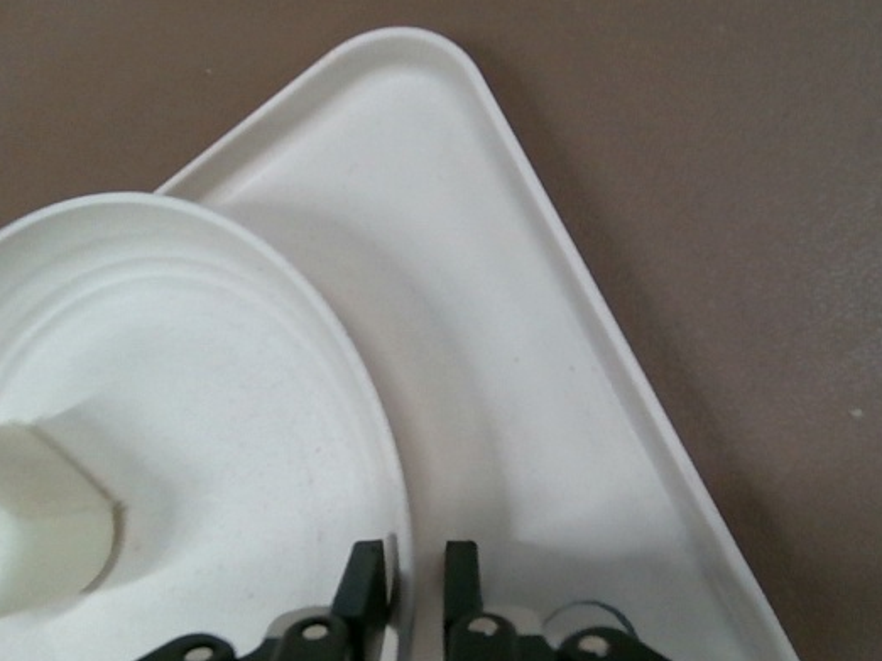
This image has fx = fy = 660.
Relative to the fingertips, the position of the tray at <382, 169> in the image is higher.
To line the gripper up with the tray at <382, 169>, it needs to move 1.0cm left.
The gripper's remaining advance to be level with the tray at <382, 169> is 2.9cm.
